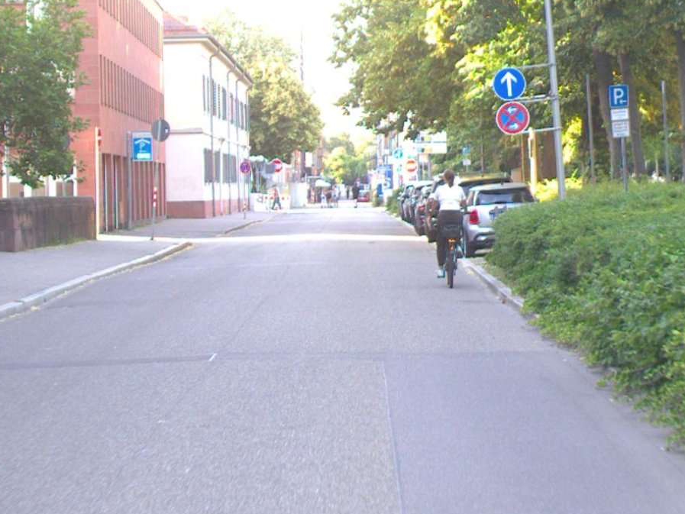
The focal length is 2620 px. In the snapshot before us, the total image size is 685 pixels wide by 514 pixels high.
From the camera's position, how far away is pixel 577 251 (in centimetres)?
3276

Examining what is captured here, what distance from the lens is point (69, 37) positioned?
199 feet

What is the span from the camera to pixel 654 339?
1675cm

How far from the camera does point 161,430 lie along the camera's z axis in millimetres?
16469

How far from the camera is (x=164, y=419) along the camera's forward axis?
56.3ft

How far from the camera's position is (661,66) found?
188 ft

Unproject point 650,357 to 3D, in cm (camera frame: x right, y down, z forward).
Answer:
(215, 70, 1830)

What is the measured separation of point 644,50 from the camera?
188 feet

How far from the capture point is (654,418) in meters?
17.1

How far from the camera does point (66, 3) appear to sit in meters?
69.7
